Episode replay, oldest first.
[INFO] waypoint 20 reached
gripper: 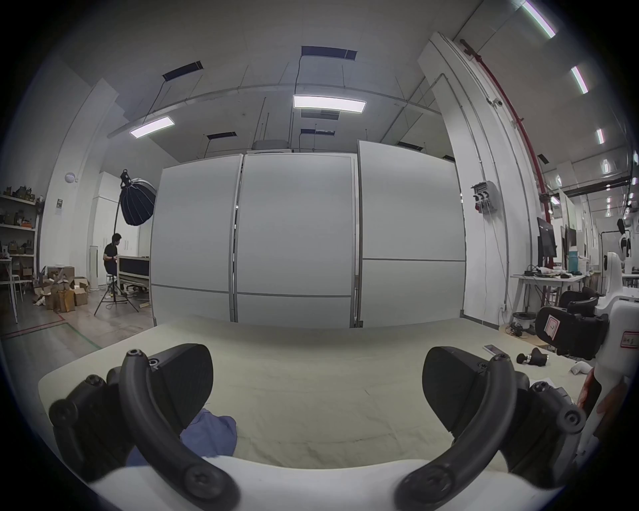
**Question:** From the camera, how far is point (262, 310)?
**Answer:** ~1.46 m.

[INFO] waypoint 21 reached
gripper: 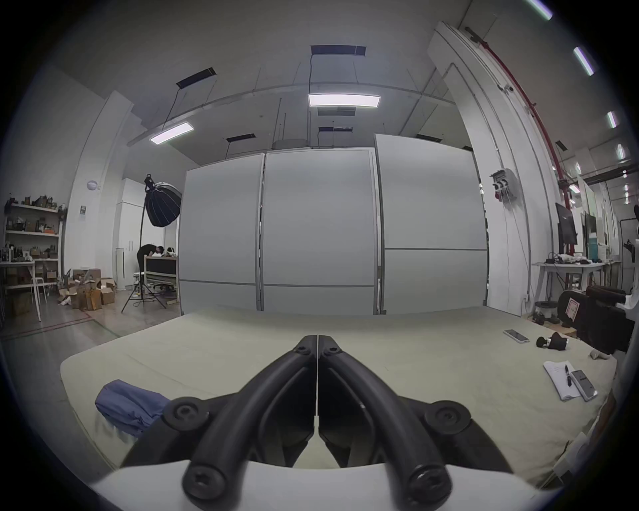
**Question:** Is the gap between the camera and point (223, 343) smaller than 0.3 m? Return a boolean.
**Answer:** False

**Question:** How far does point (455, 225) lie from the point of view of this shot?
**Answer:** ~1.47 m.

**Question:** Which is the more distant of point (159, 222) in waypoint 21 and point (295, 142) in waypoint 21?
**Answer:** Point (295, 142) in waypoint 21.

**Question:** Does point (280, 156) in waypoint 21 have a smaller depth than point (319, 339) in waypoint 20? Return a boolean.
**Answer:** False

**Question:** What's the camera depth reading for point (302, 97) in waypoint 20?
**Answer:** ~2.38 m.

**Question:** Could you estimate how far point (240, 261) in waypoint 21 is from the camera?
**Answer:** ~1.59 m.

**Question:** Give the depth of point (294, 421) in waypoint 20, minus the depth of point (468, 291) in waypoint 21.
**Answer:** -1.09 m.

